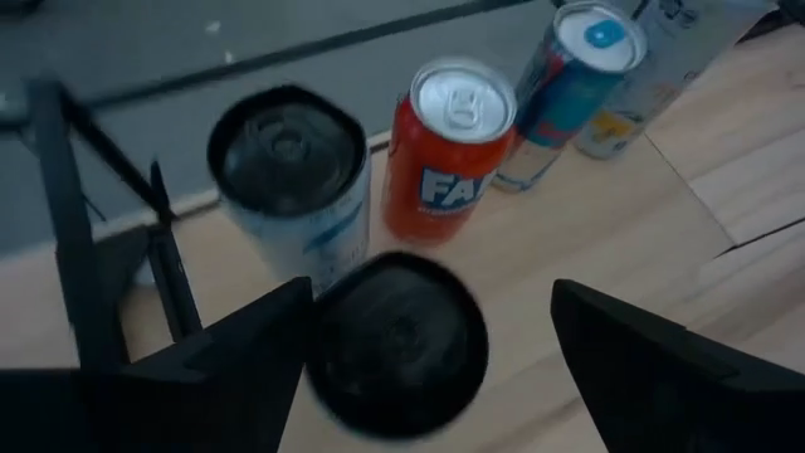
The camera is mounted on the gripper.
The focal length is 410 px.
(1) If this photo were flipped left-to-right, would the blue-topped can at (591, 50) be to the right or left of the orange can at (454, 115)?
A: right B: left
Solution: B
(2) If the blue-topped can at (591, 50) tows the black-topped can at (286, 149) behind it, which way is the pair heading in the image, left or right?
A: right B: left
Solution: A
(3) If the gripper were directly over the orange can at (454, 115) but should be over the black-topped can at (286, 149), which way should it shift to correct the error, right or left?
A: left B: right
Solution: A
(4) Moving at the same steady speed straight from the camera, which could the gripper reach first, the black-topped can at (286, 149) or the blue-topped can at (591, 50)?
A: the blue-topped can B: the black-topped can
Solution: B
